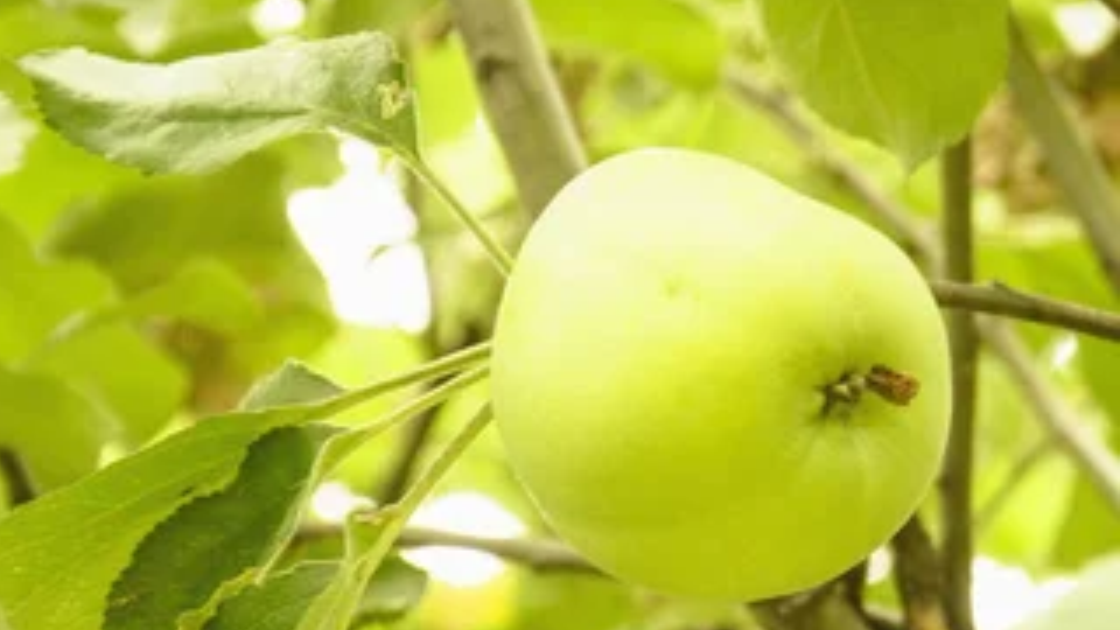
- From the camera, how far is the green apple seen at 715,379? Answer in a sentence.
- It's about 568 mm away.
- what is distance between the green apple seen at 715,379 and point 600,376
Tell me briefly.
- Somewhere around 16 mm.
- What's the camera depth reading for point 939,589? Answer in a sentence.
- The camera is 730 mm from point 939,589.
